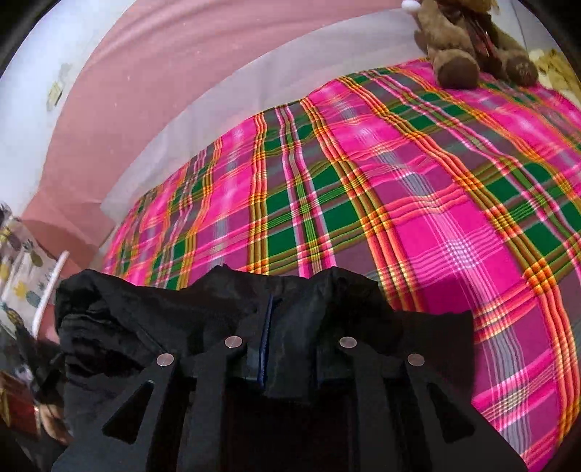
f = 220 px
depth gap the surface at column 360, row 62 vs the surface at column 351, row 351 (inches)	14.9
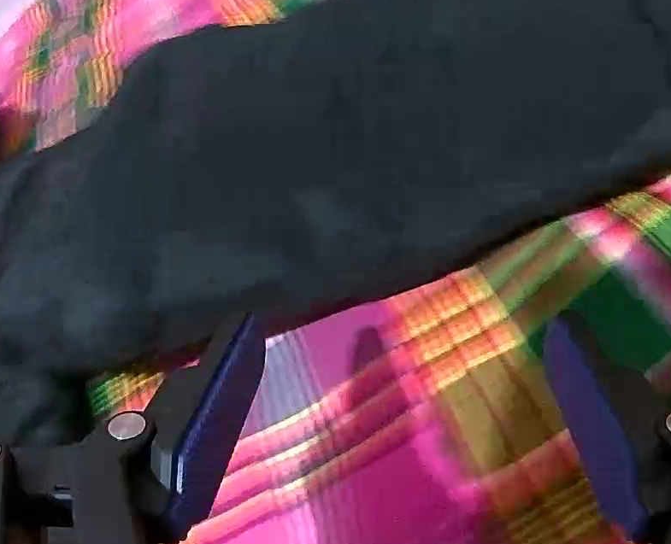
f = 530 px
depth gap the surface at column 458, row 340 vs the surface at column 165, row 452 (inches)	3.1
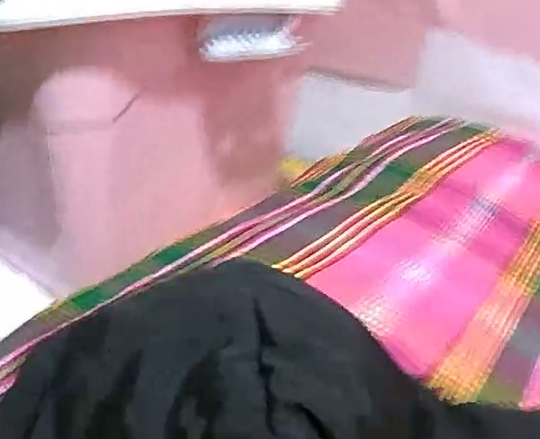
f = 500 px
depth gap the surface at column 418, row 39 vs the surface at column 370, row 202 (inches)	14.4
